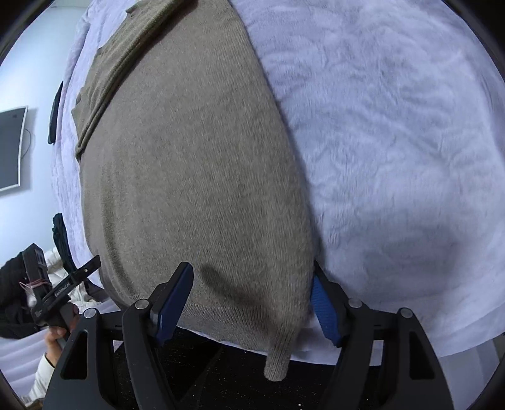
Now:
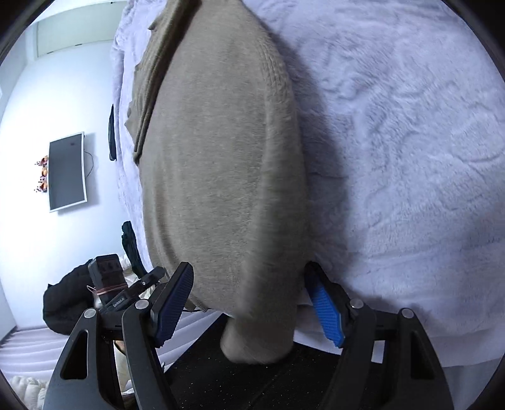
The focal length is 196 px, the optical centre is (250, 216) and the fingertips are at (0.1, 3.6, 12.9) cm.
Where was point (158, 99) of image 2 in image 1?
[117, 97]
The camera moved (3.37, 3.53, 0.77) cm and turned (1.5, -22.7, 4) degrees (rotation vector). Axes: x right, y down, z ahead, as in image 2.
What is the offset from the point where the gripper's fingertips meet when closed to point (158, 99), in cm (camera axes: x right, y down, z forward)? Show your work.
Match in image 1: (117, 97)
Lens distortion: too large to triangulate
Depth by eye ≈ 22.5 cm
Right of the camera ≈ -13.3 cm
Down from the camera ≈ -17.0 cm
From the fingertips = (right, down, depth) − fingertips = (-13.3, -17.0, 22.5) − (0.1, 3.6, 12.9) = (-13.4, -20.6, 9.6) cm
Between the fingers? no
